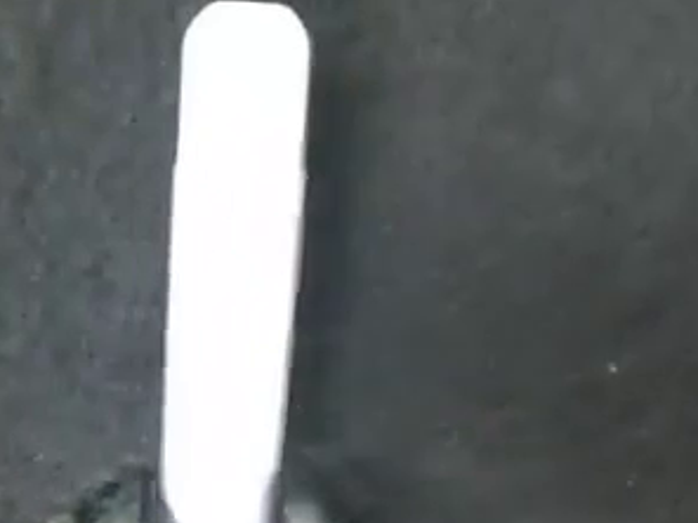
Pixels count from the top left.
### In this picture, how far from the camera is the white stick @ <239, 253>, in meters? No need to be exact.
0.11

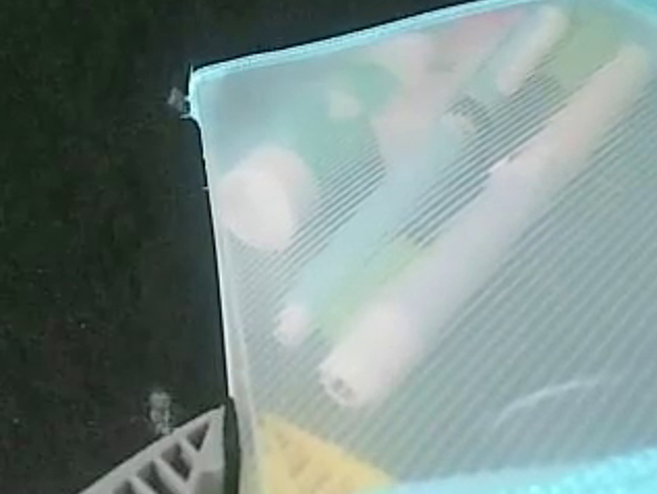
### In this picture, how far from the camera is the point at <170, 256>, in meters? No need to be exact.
0.29

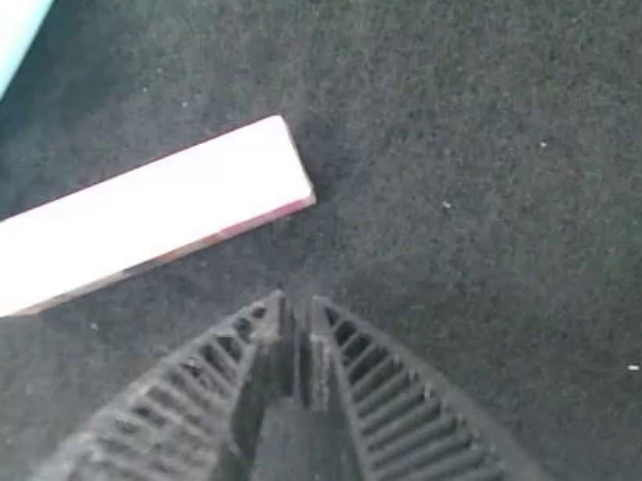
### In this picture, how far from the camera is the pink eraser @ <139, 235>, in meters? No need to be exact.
0.16

